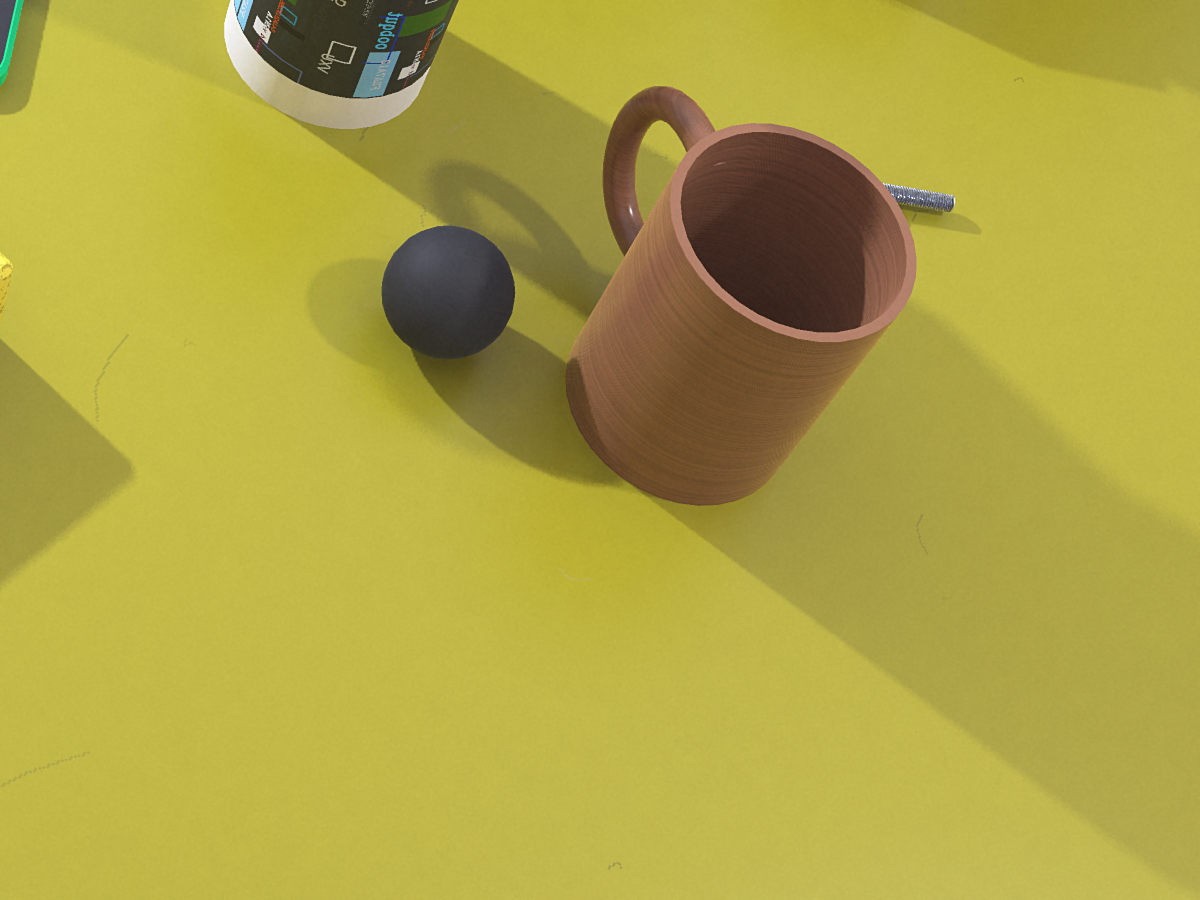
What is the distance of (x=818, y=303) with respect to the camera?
2.275 ft

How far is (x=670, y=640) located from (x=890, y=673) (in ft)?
0.22

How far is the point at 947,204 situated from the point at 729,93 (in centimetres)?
8.1

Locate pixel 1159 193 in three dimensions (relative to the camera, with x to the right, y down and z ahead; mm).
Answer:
(196, -90, 826)

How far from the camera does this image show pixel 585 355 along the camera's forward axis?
2.239 feet

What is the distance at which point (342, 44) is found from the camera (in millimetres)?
686

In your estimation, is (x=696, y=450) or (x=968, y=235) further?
(x=968, y=235)

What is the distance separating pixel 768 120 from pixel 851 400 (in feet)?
0.36

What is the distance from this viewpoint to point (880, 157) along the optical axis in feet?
2.59

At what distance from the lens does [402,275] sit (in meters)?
0.66

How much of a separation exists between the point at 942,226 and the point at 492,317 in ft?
0.62

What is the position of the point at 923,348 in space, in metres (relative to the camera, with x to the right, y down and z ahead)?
(0.103, -0.032, 0.752)

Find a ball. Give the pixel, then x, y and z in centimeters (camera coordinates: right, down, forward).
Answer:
(448,292), at (-4.2, -4.4, 65.7)

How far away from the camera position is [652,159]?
0.76m

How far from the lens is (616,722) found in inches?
25.36

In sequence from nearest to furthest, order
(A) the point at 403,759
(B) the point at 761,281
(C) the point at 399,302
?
(A) the point at 403,759, (C) the point at 399,302, (B) the point at 761,281

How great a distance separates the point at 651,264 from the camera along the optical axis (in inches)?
25.10
